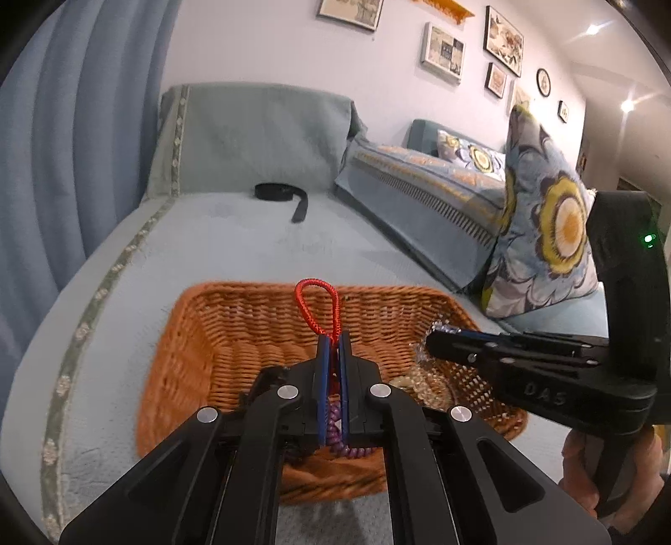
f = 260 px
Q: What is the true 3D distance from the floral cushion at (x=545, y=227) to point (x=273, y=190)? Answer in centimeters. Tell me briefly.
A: Straight line: 78.8 cm.
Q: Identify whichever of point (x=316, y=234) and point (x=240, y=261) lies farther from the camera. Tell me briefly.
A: Point (x=316, y=234) is the more distant one.
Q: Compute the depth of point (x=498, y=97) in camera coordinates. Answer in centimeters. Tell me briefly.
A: About 118.6 cm from the camera.
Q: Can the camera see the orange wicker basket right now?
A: yes
